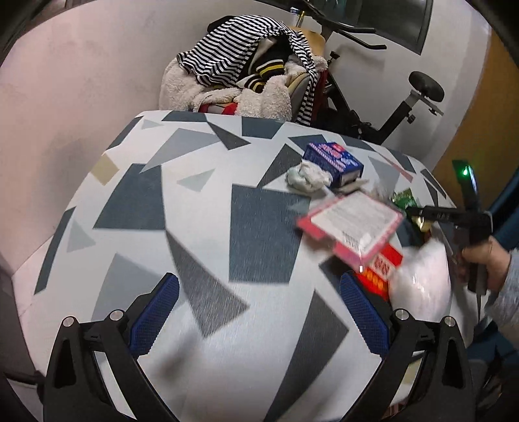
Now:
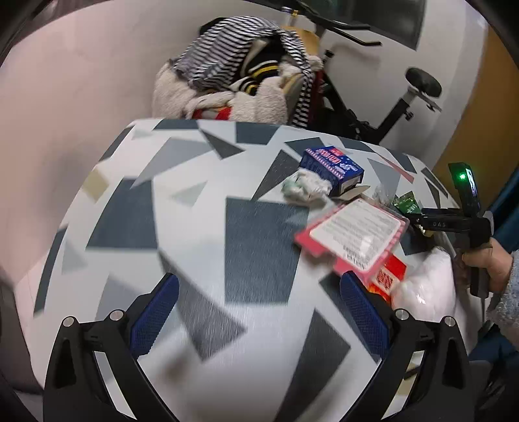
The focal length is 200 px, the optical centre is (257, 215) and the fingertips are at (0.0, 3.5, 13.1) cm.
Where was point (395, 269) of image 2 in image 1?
[392, 258]
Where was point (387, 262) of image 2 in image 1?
[384, 250]
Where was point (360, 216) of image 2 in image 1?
[358, 206]
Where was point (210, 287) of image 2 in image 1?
[215, 265]
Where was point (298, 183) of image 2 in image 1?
[300, 173]
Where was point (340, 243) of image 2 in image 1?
[339, 229]
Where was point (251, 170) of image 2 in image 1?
[256, 161]
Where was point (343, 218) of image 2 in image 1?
[343, 208]
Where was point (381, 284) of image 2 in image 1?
[378, 269]
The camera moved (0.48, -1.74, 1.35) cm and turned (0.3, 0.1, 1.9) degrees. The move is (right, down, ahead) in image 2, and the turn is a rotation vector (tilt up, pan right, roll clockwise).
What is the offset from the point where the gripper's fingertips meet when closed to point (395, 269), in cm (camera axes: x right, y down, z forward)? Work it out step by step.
In image 1: (392, 258)
Lens distortion: too large to triangulate
Depth ≈ 20.0 cm
Right of the camera ≈ 17.2 cm
Down from the camera ≈ 6.7 cm
Offset = (right, down, depth) - fingertips = (17.2, 6.7, 20.0) - (0.0, 3.5, 13.1) = (17.2, 3.2, 6.9) cm
If I closed now, would that point be between the fingertips? no
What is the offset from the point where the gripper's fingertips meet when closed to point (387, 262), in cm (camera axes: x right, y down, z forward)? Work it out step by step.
In image 1: (384, 250)
Lens distortion: too large to triangulate
Depth ≈ 20.7 cm
Right of the camera ≈ 16.3 cm
Down from the camera ≈ 5.9 cm
Offset = (right, down, depth) - fingertips = (16.3, 5.9, 20.7) - (0.0, 3.5, 13.1) = (16.3, 2.4, 7.6) cm
If I closed now, would that point be between the fingertips? no
